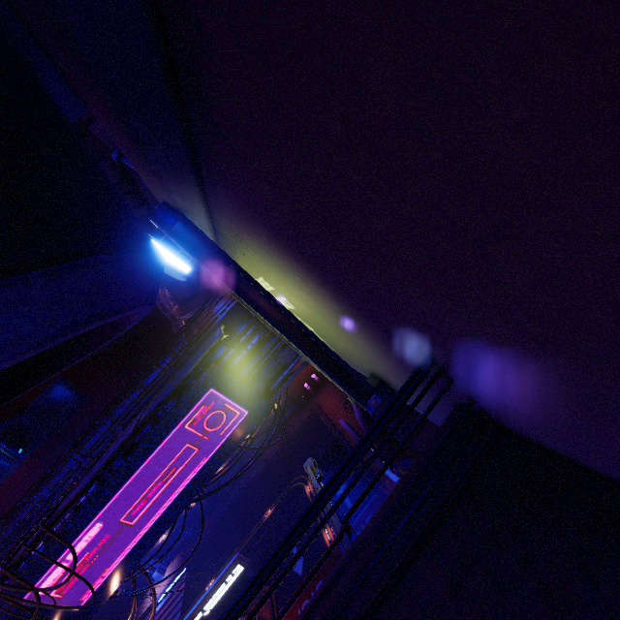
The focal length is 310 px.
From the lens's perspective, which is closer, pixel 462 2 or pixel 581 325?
pixel 462 2

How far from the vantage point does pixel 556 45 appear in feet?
2.22

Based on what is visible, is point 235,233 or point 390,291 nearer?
point 390,291

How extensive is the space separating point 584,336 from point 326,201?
1.51 metres

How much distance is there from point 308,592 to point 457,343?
2560 cm

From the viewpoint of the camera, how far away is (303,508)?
2656 centimetres

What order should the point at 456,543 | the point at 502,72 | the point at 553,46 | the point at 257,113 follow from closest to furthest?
the point at 553,46, the point at 502,72, the point at 257,113, the point at 456,543

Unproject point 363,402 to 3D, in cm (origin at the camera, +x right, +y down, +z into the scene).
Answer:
(102, 175, 586)

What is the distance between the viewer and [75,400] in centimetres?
4500

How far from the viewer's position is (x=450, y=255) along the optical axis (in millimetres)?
1545

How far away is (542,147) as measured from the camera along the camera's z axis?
0.86m

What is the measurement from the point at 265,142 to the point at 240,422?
16368 millimetres

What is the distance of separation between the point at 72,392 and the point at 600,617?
57019mm

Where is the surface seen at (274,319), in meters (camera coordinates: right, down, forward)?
(-0.62, 0.16, 5.41)

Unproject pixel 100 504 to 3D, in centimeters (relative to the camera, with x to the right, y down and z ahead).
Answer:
(-950, 880, 1405)

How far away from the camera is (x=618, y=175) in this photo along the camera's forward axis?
79 centimetres

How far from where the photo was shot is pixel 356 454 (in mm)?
2932

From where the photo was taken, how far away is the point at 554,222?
1.01 m

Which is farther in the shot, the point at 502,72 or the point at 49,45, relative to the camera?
the point at 49,45

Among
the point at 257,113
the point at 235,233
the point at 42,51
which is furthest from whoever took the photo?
the point at 235,233

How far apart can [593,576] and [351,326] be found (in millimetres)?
3341

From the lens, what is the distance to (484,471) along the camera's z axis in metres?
3.22

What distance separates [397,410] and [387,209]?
6.83ft
